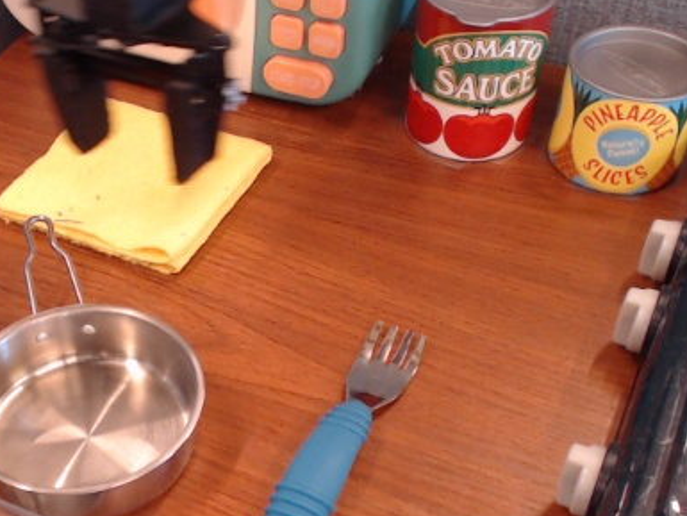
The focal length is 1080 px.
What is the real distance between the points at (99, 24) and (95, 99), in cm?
5.3
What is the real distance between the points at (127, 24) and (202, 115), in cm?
4.6
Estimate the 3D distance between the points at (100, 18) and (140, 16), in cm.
1.8
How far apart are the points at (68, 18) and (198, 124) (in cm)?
7.0
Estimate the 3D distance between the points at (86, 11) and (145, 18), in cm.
2.5
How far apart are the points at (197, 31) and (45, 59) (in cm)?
7.3
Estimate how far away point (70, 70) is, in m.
0.463
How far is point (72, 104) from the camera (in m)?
0.473
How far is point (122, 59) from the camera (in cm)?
45.4
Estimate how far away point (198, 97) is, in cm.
43.5
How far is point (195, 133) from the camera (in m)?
0.443
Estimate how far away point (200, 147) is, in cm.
46.6
